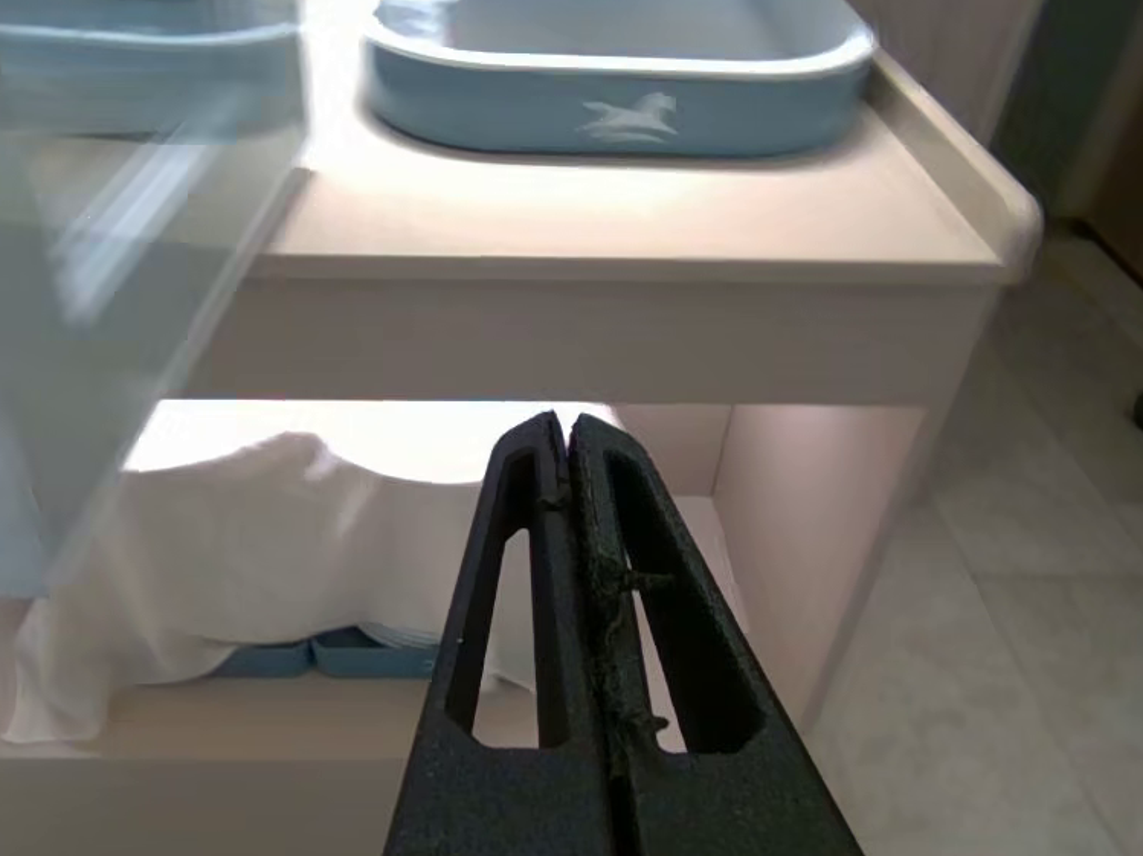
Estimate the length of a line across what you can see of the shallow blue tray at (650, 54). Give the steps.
True span ≈ 31.8 cm
Endpoints: (362, 54), (873, 54)
Span in the image = 873 - 362 = 511 px
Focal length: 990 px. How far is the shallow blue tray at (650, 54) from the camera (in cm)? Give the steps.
Depth = focal length × true span / span in the image = 990 × 31.8 / 511 = 61.6 cm
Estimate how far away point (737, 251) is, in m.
0.528
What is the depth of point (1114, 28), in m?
2.121
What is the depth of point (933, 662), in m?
1.454
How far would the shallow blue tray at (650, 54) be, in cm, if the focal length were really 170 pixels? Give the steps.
Depth = focal length × true span / span in the image = 170 × 31.8 / 511 = 10.6 cm
